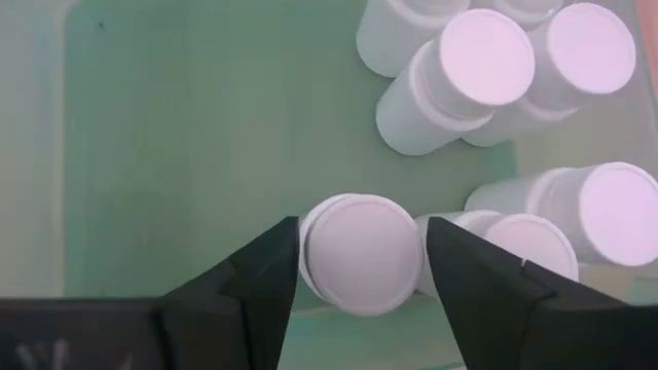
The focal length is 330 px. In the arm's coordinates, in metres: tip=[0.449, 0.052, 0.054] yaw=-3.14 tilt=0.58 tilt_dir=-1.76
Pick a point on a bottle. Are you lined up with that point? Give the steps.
Bottle: at (362, 255)
Where the gripper would land: (361, 244)
Gap right in the image ≈ -0.002 m
Gap up in the image ≈ -0.003 m
Image right, in the arm's axes = (cos(yaw), sin(yaw)) = (cos(-3.14), sin(-3.14)) = (-1.000, -0.002)
Image up, in the arm's axes = (-sin(yaw), cos(yaw)) = (0.002, -1.000)
Move = gap right × image right + gap up × image up = -0.002 × (-1.000, -0.002) + (-0.003) × (0.002, -1.000) = (0.002, 0.003) m
Target = tip + move = (0.449, 0.052) + (0.002, 0.003) = (0.451, 0.055) m
Distance to move = √(0.002² + 0.003²) = 0.004 m
Lined up (within 0.02 m)? 0.004 < 0.02, so yes
